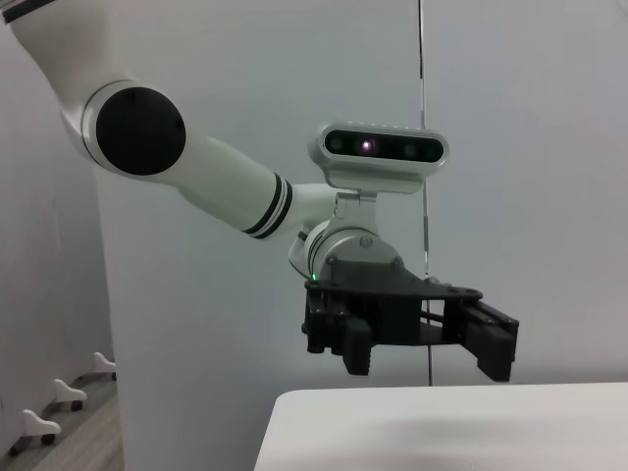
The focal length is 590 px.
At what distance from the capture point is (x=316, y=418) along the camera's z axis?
0.62m

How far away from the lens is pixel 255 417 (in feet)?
2.49

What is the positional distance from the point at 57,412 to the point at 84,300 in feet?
1.77

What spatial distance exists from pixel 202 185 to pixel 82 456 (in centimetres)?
202.8

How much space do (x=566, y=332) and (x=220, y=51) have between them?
1.765 ft

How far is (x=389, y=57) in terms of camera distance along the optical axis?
27.83 inches

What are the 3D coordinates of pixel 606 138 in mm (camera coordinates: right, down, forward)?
(334, -115, 700)

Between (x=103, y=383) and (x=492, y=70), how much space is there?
260.1 cm

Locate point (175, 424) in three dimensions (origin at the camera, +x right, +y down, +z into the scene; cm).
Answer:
(-18.6, 24.0, 76.7)

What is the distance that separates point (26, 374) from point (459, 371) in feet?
7.11

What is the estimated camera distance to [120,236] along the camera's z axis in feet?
2.46

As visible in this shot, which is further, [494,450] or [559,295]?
[559,295]

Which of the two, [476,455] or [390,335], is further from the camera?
[476,455]

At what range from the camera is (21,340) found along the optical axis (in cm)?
239.0

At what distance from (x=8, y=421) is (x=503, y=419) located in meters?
2.15

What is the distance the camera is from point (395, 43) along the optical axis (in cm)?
70.5

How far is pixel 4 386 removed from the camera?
87.68 inches

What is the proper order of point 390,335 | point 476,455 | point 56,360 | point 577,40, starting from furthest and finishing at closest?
1. point 56,360
2. point 577,40
3. point 476,455
4. point 390,335

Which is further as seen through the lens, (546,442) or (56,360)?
(56,360)

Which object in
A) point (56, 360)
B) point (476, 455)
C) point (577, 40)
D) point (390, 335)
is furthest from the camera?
point (56, 360)

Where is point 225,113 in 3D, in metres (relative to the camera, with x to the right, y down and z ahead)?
(-0.116, -0.151, 0.725)

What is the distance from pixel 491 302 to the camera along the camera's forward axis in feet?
2.39

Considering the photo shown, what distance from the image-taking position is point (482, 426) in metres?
0.59
